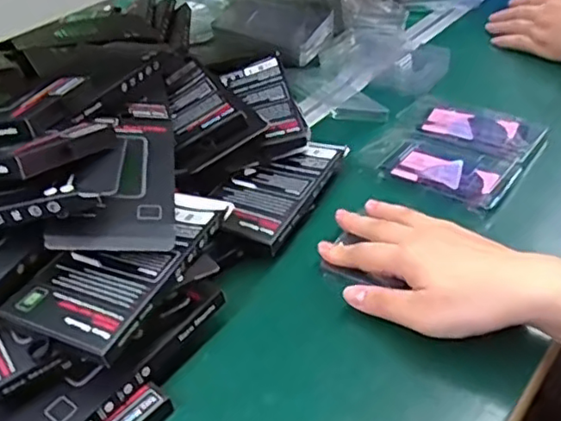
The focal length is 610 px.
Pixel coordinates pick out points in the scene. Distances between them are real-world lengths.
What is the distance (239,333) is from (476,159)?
267 mm

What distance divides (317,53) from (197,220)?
347 millimetres

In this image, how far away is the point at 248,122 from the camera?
1.631 ft

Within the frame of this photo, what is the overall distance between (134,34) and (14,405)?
1.412ft

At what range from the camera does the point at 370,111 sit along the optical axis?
0.60 metres

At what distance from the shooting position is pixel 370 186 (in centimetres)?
52.2

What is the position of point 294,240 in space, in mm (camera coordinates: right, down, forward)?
(11, 23, 483)

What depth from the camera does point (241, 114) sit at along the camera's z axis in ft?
1.62

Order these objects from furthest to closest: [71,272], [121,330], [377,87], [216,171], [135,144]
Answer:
[377,87], [216,171], [135,144], [71,272], [121,330]

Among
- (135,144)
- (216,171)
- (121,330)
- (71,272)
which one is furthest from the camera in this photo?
(216,171)

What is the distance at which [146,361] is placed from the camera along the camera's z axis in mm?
368

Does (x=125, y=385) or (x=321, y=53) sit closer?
(x=125, y=385)

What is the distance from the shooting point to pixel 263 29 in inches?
28.06

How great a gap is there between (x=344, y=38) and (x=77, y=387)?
518 millimetres

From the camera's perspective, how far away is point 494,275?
366 millimetres

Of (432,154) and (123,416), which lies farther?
(432,154)

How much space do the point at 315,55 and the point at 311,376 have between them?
0.41 meters

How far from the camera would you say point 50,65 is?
0.56 m

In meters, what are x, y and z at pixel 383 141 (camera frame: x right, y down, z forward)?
(0.095, -0.063, 0.567)

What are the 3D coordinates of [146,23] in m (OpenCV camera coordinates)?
(-0.155, -0.215, 0.707)

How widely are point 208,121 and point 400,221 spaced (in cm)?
17.3

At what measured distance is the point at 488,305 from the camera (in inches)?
14.17

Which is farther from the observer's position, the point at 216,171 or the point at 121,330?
the point at 216,171
